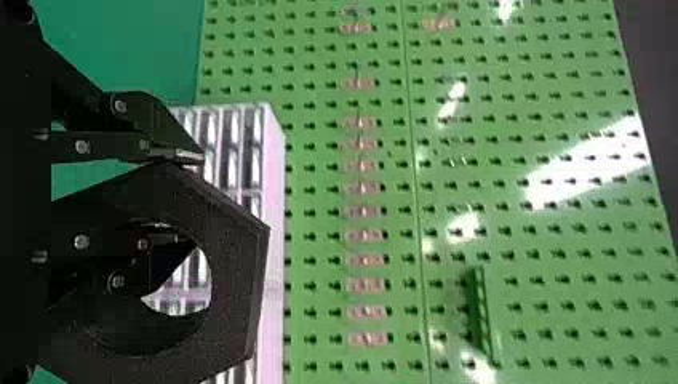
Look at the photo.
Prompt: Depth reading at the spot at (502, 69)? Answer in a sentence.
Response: It's roughly 78.4 cm from the lens.

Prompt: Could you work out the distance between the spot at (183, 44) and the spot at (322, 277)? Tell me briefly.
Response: Straight line: 61.9 cm.

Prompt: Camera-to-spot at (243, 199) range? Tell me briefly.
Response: Roughly 59.1 cm from the viewpoint.

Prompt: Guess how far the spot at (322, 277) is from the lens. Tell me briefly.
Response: 69.4 cm from the camera.

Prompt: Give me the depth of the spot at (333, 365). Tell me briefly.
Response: About 66.4 cm from the camera.

